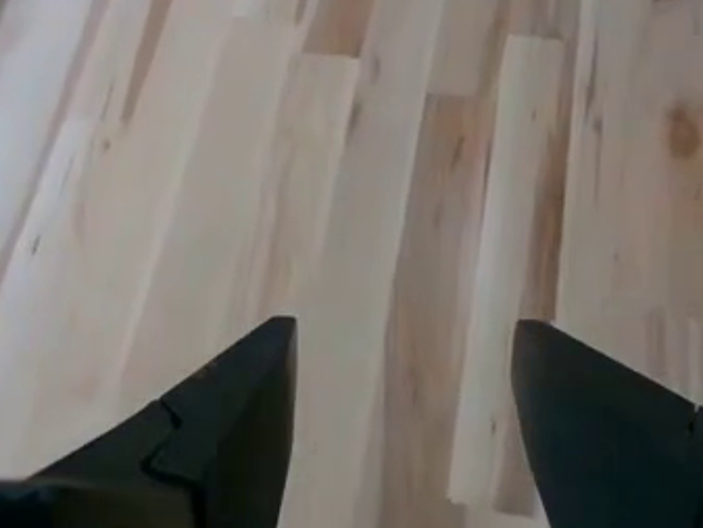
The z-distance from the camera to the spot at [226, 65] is 42.7 cm.
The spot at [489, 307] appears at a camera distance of 36.5 cm.
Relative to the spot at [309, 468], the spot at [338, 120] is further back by 6.2 cm.
